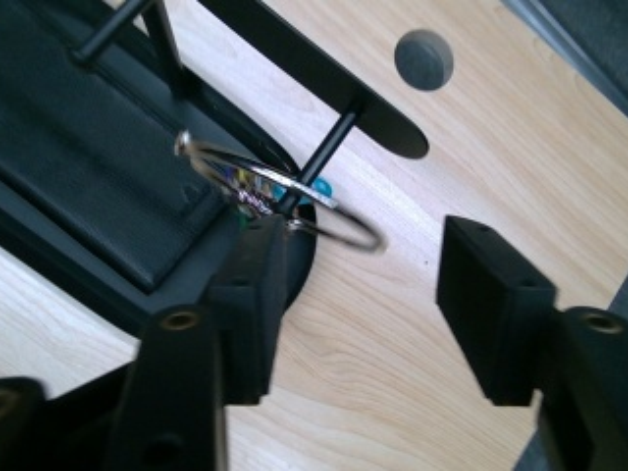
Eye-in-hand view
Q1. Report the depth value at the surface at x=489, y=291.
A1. 7.9 centimetres

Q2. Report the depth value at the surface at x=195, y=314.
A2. 7.3 centimetres

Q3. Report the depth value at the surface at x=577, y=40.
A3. 115.3 centimetres

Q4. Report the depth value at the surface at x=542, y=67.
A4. 35.1 centimetres

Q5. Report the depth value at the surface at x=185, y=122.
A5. 30.0 centimetres

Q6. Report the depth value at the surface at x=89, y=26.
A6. 29.1 centimetres

